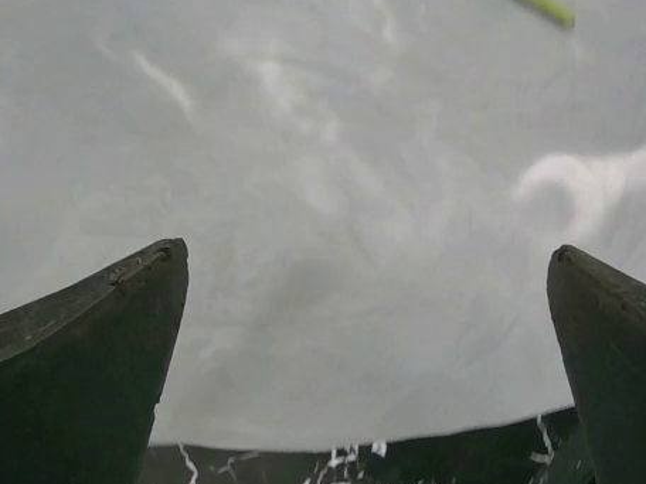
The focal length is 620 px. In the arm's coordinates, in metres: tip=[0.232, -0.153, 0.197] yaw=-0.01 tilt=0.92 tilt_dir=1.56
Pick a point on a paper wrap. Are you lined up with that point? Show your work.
Paper wrap: at (352, 191)
Going straight down, the gripper lands at: (367, 230)
Offset right in the picture ≈ -0.008 m
Offset up in the picture ≈ 0.021 m
Picture right, in the arm's axes = (cos(yaw), sin(yaw)) = (cos(-0.01), sin(-0.01)) = (1.000, -0.010)
Picture up, in the arm's axes = (-sin(yaw), cos(yaw)) = (0.010, 1.000)
Move = offset right * picture right + offset up * picture up = -0.008 * (1.000, -0.010) + 0.021 * (0.010, 1.000) = (-0.008, 0.021) m
Target = tip + move = (0.232, -0.153) + (-0.008, 0.021) = (0.224, -0.132) m
Distance to move = sqrt((-0.008)^2 + 0.021^2) = 0.022 m
Lined up (within 0.02 m)? 0.022 >= 0.02, so no
